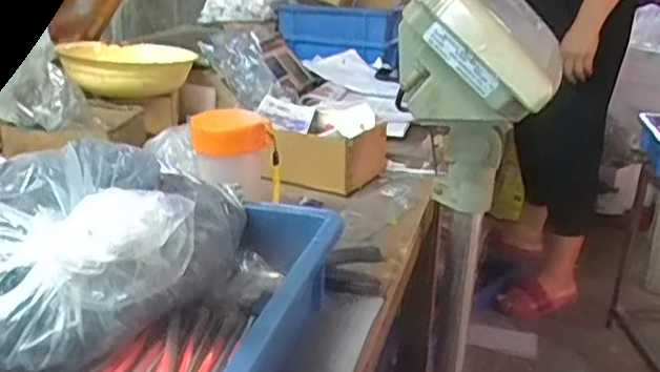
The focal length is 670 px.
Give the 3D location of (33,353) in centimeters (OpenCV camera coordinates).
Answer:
(-16.9, 9.5, 38.0)

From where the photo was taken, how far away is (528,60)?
0.561 m

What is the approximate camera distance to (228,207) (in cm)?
53.7

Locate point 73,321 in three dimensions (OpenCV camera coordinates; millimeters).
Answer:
(-147, 77, 382)

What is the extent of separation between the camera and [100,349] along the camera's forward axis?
1.278 feet

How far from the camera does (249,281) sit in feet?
1.637

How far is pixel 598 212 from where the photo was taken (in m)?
2.291

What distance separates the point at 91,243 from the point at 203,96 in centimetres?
68.1

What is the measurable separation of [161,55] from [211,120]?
44.7 centimetres

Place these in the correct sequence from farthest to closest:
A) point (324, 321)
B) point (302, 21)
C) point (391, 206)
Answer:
point (302, 21)
point (391, 206)
point (324, 321)

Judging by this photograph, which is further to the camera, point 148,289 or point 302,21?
point 302,21

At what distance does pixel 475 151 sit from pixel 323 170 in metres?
0.186

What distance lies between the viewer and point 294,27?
5.254 ft

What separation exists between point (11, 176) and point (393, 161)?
54.5cm

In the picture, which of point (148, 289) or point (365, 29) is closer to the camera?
point (148, 289)

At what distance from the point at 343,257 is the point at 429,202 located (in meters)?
0.187

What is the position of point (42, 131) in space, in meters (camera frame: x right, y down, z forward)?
(-0.348, -0.065, 0.807)

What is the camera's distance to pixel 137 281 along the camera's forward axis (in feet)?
1.302

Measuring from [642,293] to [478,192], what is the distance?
1.302 metres

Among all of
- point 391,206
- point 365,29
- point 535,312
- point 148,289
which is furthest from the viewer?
point 535,312

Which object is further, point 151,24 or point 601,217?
point 601,217

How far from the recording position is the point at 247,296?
49.5 centimetres

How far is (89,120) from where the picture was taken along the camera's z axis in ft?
2.738
